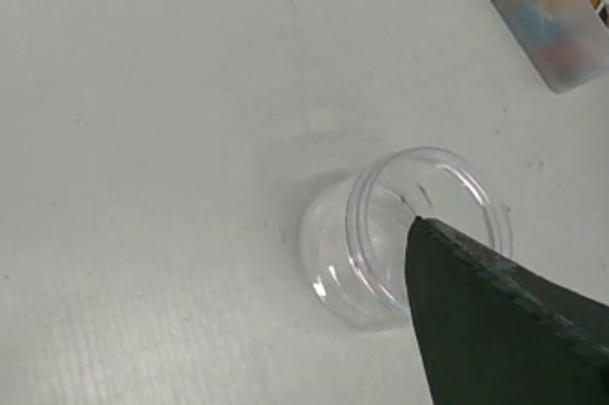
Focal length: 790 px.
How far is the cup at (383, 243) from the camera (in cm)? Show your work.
Real span ≈ 10.0 cm
Edges: (313, 290), (478, 181)
Apparent span = √((478 − 313)² + (290 − 181)²) = 198 px
Distance from the camera = focal length × real span / apparent span = 790 × 10.0 / 198 = 39.9 cm
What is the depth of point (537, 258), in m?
0.46
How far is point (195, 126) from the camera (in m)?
0.41
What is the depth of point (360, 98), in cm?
45.1
